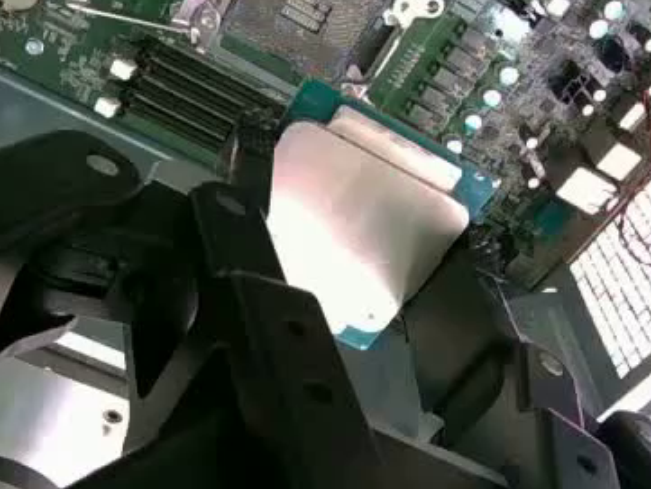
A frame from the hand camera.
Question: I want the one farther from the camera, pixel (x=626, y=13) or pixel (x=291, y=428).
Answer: pixel (x=626, y=13)

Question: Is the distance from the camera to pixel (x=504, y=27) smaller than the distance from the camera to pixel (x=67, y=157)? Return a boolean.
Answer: false

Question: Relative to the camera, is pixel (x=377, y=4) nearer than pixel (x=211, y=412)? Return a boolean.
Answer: false

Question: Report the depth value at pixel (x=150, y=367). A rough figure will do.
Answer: ~105 mm

